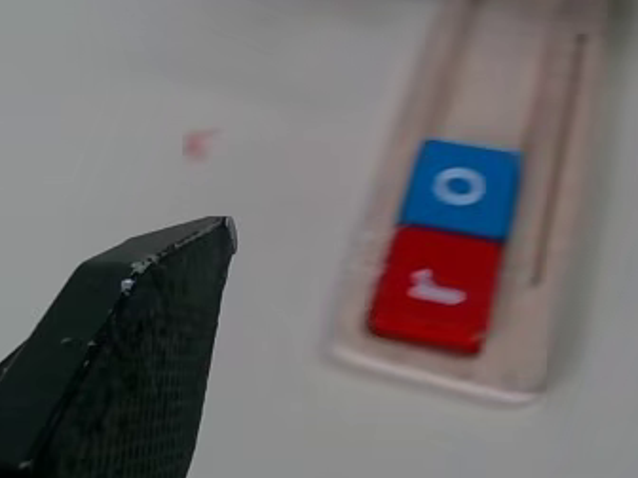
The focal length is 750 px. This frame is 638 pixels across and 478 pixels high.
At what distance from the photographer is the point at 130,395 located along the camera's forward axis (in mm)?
74

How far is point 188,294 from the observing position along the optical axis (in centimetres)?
8.8

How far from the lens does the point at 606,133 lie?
227 millimetres

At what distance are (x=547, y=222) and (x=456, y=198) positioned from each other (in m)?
0.028

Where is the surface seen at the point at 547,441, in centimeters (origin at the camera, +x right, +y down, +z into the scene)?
(5.7, 5.0, 18.3)

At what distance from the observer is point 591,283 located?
0.664ft

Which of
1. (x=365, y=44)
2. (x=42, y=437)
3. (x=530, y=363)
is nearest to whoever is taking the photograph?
(x=42, y=437)

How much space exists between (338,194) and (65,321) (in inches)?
6.20

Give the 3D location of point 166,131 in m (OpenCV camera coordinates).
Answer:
(-0.048, -0.034, 0.244)

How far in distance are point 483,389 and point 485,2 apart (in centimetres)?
14.2

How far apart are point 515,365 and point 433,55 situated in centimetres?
11.2

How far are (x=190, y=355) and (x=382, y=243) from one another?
13.0 centimetres

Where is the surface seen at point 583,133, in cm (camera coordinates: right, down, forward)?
(8.3, -3.3, 22.7)

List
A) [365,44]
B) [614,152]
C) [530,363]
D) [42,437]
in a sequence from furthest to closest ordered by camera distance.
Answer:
[365,44], [614,152], [530,363], [42,437]

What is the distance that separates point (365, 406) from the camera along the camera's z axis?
0.193 metres

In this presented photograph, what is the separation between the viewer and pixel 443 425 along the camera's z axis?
18.8cm

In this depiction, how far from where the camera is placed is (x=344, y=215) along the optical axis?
0.221 m

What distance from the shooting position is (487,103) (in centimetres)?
23.6

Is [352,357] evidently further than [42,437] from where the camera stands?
Yes

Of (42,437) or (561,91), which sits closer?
(42,437)

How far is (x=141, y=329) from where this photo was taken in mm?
76
